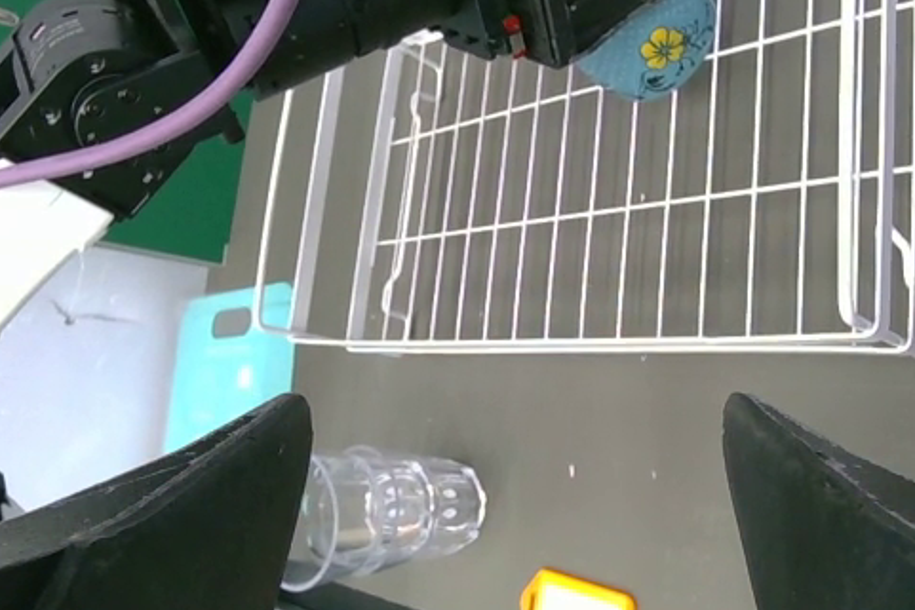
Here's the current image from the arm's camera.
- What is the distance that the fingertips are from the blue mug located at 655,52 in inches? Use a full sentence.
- The gap between the jaw tips and the blue mug located at 655,52 is about 12.4in.
